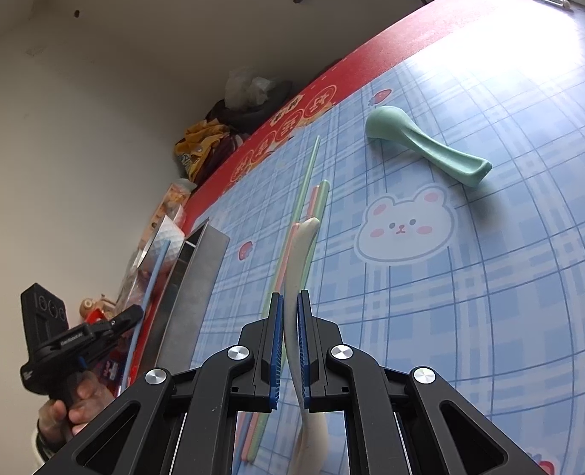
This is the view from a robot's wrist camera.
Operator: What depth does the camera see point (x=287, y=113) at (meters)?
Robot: 0.479 meters
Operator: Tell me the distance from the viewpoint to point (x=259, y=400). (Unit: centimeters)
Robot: 6.3 centimeters
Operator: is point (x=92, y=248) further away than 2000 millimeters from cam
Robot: no
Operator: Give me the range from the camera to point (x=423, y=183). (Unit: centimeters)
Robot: 14.4 centimeters
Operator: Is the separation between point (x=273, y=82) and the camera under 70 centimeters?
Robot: no
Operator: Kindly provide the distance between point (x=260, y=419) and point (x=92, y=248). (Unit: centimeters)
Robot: 90.7 centimeters
